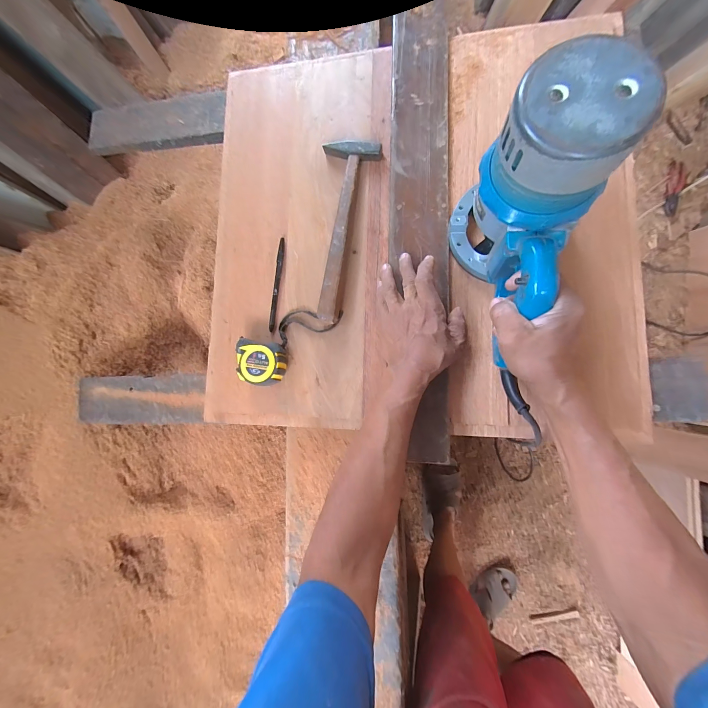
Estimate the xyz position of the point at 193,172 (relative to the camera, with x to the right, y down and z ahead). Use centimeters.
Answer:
(-41.1, -46.6, 78.0)

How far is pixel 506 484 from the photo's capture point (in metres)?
1.02

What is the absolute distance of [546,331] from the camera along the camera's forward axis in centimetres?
28.8

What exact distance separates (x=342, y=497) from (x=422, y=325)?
0.22 metres

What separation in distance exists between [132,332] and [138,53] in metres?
0.81

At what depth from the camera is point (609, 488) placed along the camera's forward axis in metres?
0.27

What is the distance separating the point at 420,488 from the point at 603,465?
844mm

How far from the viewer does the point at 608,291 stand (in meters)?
0.40

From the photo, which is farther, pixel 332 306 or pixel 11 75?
pixel 11 75

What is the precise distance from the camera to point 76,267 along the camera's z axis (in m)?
0.63

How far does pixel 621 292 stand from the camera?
397 millimetres

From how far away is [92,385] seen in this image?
0.55 m

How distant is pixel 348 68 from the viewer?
49.6 centimetres

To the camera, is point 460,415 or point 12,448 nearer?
point 460,415

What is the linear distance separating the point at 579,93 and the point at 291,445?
20.41 inches

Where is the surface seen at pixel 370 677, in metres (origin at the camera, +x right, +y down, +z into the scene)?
(0.012, 0.241, 0.227)

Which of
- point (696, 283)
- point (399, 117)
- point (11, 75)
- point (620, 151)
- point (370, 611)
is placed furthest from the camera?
point (696, 283)

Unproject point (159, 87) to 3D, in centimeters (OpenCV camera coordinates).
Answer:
(-54.7, -74.8, 85.3)

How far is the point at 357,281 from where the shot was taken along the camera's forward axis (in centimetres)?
46.1

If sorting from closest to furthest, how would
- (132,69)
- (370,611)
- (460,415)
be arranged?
(370,611), (460,415), (132,69)

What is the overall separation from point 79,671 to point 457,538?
3.176 ft

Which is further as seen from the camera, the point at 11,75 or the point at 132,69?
the point at 132,69

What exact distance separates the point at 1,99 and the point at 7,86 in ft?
0.09
